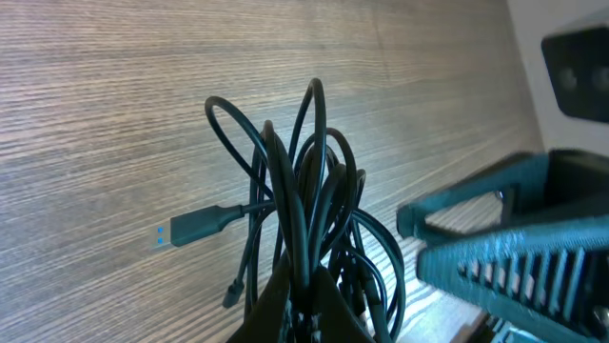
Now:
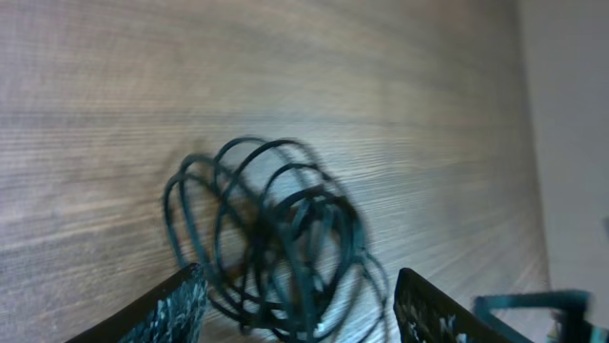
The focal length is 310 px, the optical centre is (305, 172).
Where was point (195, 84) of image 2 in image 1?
[80, 22]
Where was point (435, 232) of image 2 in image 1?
[395, 151]
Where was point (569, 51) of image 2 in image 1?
out of view
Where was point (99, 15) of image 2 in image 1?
out of view
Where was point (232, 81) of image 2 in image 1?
[123, 17]
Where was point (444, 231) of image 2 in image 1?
[407, 150]
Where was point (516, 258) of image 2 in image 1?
hidden
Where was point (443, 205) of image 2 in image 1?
[403, 125]
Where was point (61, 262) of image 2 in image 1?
out of view
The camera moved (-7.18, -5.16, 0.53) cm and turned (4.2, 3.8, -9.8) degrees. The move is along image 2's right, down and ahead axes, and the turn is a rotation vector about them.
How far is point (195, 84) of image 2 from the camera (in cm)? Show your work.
In image 1: (80, 22)
Lens distortion: small
Corrected for the turn = (80, 22) rotated by (-4.2, -3.8, 9.8) degrees = (84, 5)
Disparity in x = 84 - 195 = -111 px
Pixels from centre = 84 - 305 = -221 px
Depth = (focal length * move right - pixels from centre * move ahead) / disparity = (310 * (-7.18) - (-221) * 0.53) / (-111) = (-2225.8 - (-117.13)) / (-111) = -2108.67 / (-111) = 19.0 cm
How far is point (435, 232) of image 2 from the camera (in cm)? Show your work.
In image 1: (395, 151)
Lens distortion: small
Corrected for the turn = (395, 151) rotated by (-4.2, -3.8, 9.8) degrees = (373, 187)
Disparity in x = 373 - 435 = -62 px
Pixels from centre = 373 - 305 = 68 px
Depth = (focal length * move right - pixels from centre * move ahead) / disparity = (310 * (-7.18) - 68 * 0.53) / (-62) = (-2225.8 - 36.04) / (-62) = -2261.84 / (-62) = 36.5 cm
